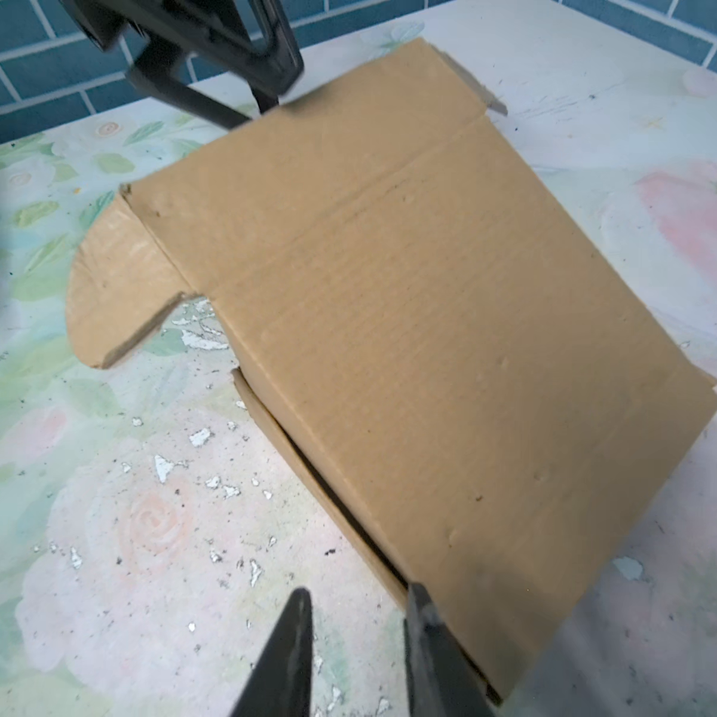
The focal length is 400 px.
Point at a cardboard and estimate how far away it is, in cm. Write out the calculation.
Location: (483, 407)
Opposite edges: (194, 152), (643, 509)
Span in pixels = √((643 − 194)² + (509 − 152)²) = 574 px
True span ≈ 20.4 cm
Depth = focal length × true span ÷ span in pixels = 400 × 20.4 ÷ 574 = 14.2 cm
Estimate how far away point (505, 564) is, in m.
0.13
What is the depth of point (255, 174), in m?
0.15
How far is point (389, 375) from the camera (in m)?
0.14
